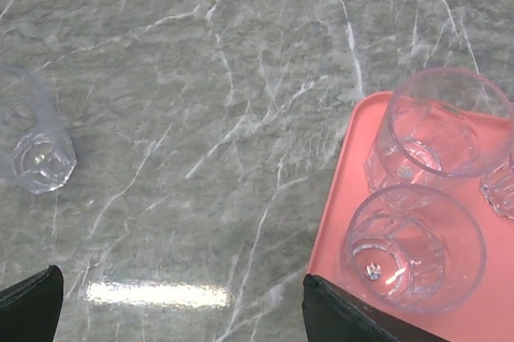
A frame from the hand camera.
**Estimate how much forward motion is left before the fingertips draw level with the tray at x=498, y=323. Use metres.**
0.074

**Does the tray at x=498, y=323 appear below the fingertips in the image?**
yes

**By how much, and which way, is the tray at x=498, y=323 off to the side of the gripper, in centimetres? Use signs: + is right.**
+24.1

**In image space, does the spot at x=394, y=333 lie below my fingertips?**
yes

